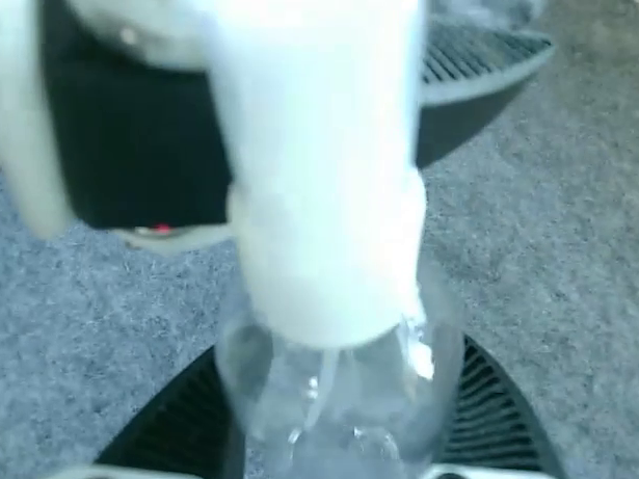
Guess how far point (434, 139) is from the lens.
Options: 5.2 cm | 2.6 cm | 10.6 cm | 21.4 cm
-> 10.6 cm
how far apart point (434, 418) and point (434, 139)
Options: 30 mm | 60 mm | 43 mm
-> 60 mm
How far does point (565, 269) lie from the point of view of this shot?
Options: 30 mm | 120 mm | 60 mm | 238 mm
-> 238 mm
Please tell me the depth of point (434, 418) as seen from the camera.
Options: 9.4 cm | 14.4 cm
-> 9.4 cm
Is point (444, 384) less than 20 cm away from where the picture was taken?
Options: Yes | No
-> Yes
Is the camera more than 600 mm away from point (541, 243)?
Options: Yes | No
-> No
